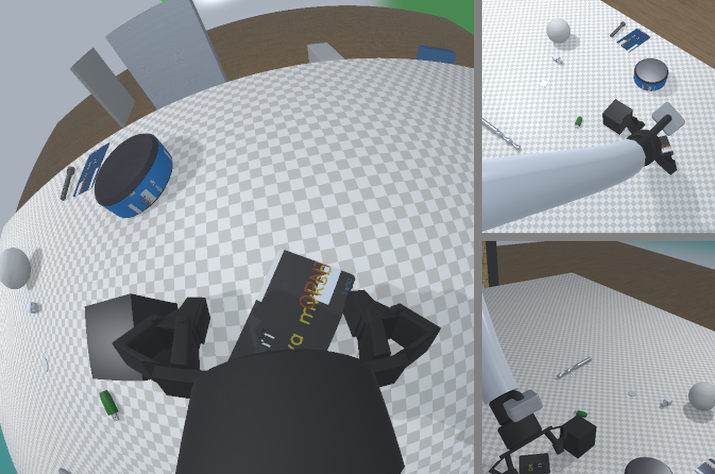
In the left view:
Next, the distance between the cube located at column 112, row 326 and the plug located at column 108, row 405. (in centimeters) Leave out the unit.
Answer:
10.5
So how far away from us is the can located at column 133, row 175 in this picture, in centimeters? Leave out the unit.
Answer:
17.6
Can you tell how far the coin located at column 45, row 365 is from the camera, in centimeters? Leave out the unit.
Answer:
19.0
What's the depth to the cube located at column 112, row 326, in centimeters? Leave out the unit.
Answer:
11.3
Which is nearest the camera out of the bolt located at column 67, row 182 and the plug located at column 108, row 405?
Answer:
plug
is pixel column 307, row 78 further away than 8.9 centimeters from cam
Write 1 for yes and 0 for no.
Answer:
1
